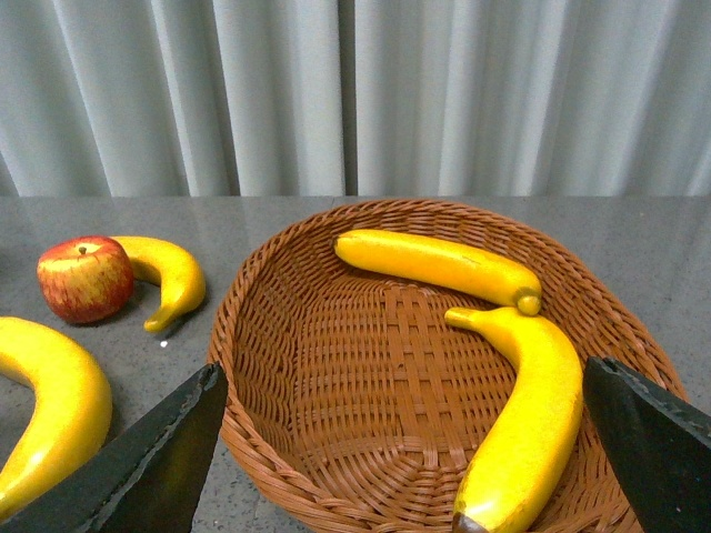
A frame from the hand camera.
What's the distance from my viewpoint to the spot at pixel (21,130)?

The depth is 609 mm.

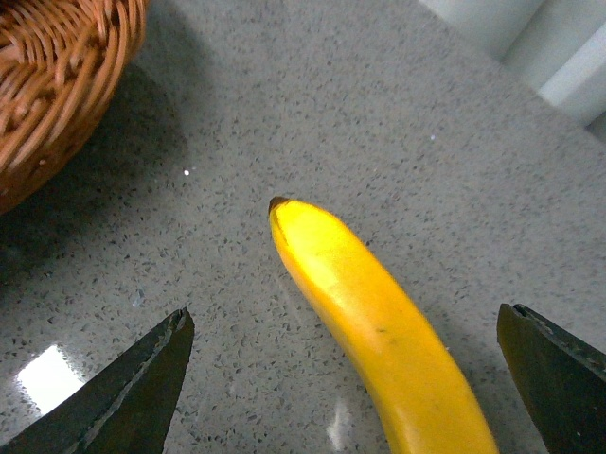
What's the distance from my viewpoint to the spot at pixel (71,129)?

The depth is 133 mm.

